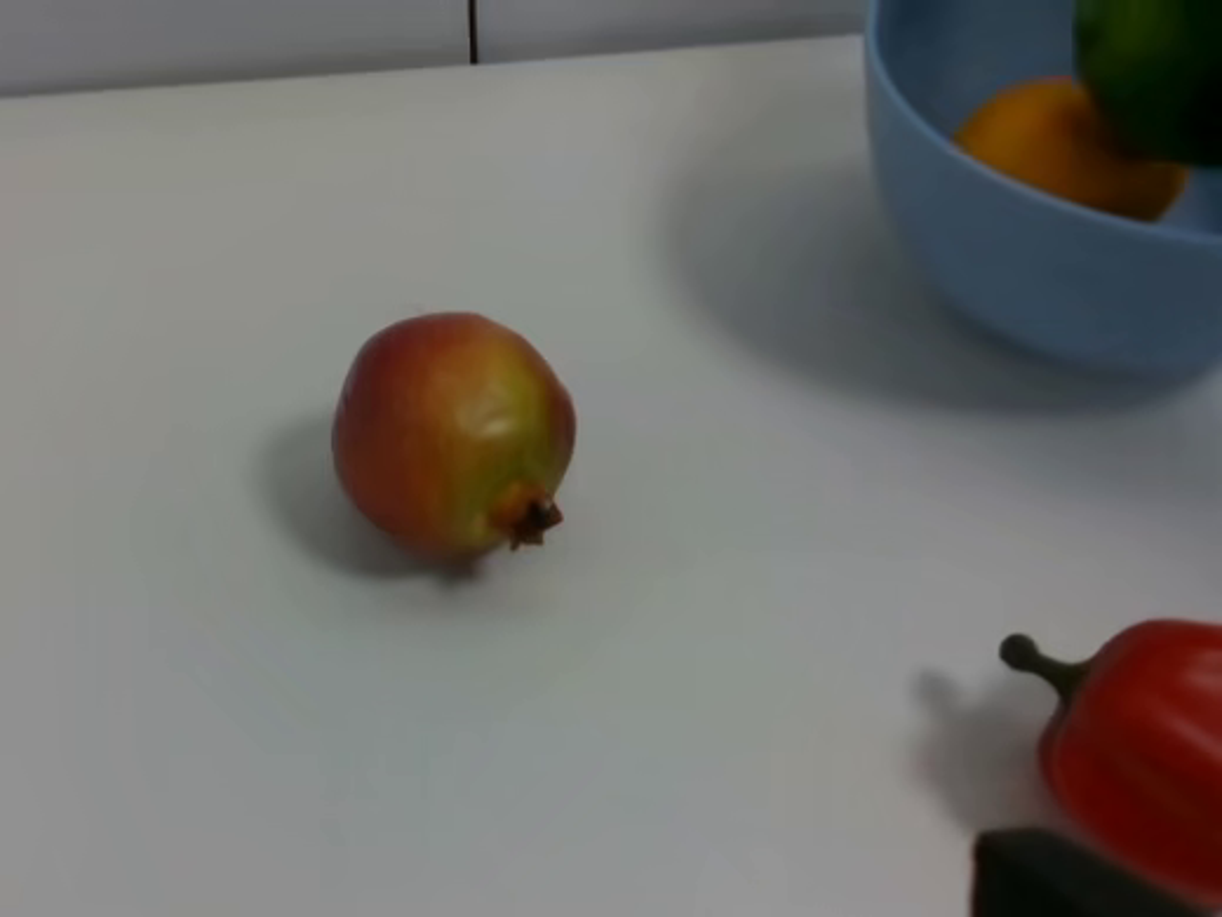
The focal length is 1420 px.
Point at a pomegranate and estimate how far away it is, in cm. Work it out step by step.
Position in the image: (452, 417)
Endpoints: (454, 313), (454, 556)
Apparent size = 556 − 313 = 243 px
True size ≈ 6.4 cm
Distance from the camera = focal length × true size / apparent size = 1420 × 6.4 / 243 = 37.4 cm
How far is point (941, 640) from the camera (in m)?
0.40
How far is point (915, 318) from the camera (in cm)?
49.3
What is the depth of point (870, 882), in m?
0.35
